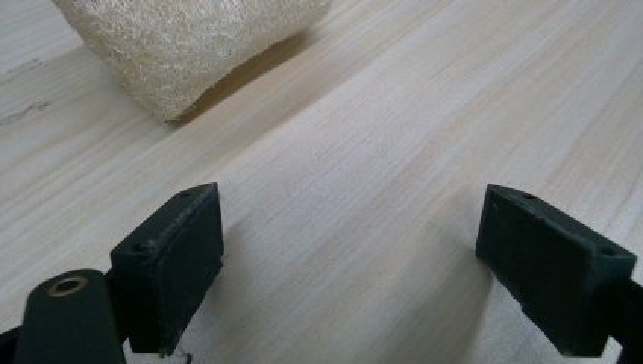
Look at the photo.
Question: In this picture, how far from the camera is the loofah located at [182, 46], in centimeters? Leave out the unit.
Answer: 9.4

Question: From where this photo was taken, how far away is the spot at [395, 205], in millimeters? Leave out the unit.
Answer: 110

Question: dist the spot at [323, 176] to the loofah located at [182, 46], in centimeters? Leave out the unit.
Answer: 5.9

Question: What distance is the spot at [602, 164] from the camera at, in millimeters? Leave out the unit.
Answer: 118

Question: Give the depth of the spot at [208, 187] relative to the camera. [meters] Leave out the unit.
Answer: 0.086

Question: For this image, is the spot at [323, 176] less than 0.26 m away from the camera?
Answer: Yes.

